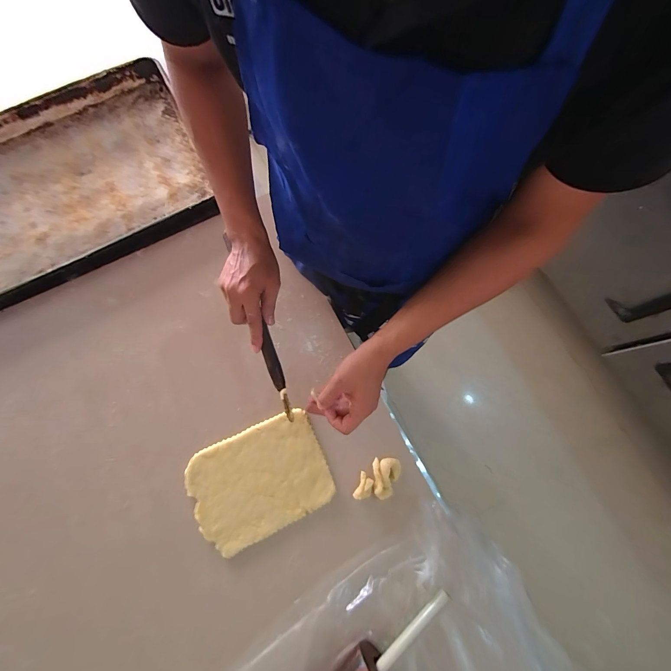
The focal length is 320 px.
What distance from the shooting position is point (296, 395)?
0.566 metres

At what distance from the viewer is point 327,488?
53.4 centimetres

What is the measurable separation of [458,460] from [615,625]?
0.835m

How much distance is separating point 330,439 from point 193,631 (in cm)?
33.8

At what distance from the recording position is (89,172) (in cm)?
70.5

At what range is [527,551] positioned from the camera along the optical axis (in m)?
1.116

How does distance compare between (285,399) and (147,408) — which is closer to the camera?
(285,399)

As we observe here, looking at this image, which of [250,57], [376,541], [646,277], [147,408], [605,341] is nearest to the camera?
[250,57]

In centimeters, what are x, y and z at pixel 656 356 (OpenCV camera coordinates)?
(105.8, 6.8, 106.0)

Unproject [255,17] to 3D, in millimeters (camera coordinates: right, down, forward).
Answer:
(-53, -209, 211)

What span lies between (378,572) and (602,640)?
1.495m

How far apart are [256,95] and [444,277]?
11.14 inches

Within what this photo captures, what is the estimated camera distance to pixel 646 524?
128.0cm

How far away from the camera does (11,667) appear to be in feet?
1.621

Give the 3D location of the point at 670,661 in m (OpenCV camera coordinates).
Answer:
(1.234, 1.201, 1.182)

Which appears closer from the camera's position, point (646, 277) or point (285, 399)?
point (285, 399)

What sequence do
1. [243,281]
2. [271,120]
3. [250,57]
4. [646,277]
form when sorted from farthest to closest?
[646,277] → [243,281] → [271,120] → [250,57]

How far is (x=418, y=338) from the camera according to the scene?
1.472ft

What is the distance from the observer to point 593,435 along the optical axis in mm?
1333

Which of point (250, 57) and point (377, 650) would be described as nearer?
point (250, 57)

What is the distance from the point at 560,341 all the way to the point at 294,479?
1.325 metres

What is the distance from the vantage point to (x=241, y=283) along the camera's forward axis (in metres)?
0.466

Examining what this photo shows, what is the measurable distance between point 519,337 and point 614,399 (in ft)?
1.338
